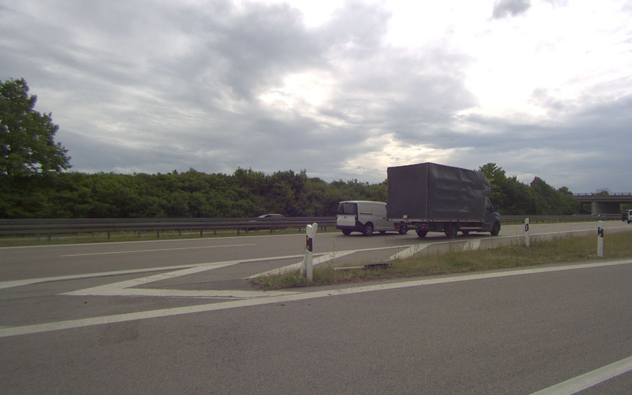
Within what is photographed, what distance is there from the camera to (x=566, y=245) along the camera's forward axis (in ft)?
41.1

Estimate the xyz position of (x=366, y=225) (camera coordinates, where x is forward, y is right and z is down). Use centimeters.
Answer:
(1898, 268, 141)

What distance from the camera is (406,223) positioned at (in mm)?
15357

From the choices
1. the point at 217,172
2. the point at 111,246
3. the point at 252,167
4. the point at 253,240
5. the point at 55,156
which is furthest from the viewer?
the point at 252,167

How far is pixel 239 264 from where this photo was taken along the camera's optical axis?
8.69 metres

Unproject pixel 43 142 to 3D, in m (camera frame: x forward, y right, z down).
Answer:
(30.24, -22.39, -4.36)

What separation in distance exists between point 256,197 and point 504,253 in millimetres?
34412

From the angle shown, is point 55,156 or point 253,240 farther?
point 55,156

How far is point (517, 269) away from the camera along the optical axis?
26.6 feet

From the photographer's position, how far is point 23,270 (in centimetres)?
742

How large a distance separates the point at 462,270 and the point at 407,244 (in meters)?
5.18

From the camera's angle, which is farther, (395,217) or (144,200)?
(144,200)

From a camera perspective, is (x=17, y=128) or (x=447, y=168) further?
(x=17, y=128)

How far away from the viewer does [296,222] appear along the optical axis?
69.7 feet

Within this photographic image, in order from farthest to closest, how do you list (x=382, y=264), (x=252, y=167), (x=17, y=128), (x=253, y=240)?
(x=252, y=167) → (x=17, y=128) → (x=253, y=240) → (x=382, y=264)

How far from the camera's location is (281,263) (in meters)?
8.53

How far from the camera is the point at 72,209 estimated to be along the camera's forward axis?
31540 mm

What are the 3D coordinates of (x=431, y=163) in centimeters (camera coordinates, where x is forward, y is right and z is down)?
(1617, 521, -147)

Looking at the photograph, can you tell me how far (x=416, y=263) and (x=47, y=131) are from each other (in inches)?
1410

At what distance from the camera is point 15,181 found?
1192 inches

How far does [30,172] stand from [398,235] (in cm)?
3199

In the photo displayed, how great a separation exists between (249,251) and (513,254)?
741 centimetres

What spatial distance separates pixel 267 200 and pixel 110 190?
16.0 metres
